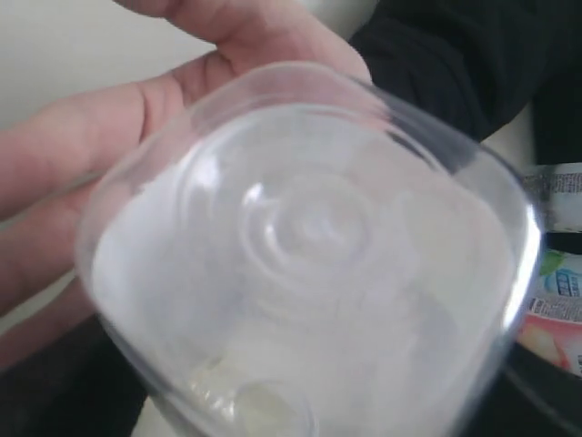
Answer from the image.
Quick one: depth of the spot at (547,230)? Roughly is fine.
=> 16 inches
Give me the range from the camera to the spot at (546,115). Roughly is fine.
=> 19 inches
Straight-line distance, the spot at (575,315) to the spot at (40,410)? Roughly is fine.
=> 14 inches
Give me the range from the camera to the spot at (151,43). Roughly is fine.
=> 9 inches
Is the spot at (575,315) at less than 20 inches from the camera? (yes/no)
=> yes
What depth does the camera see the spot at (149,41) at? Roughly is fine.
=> 9 inches
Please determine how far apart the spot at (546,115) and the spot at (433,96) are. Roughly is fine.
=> 12 inches
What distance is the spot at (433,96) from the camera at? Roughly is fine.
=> 9 inches
